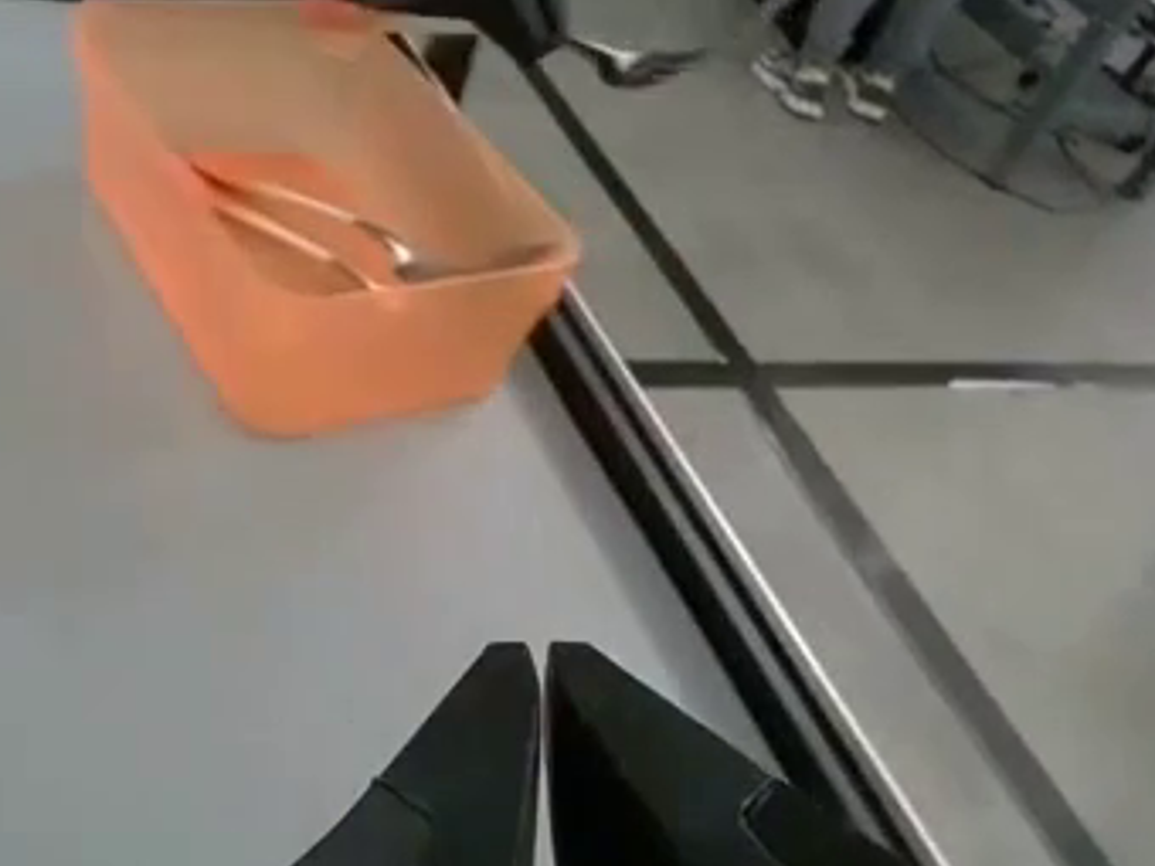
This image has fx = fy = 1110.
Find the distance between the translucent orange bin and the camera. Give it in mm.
Somewhere near 472 mm.
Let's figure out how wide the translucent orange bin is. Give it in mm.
Somewhere near 202 mm.
